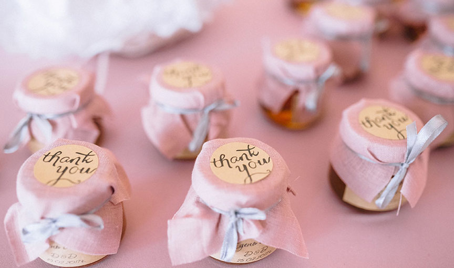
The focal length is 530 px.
Looking through the camera, the wedding favour jar at [235, 206] is about 23 centimetres away.
The pink fabric jar cover at [377, 152] sits 26 centimetres from the camera.
From where the picture was taken, the gray satin ribbon at [410, 154] is about 25 centimetres away.
The depth of the jar lid at [239, 174] is 24 centimetres.
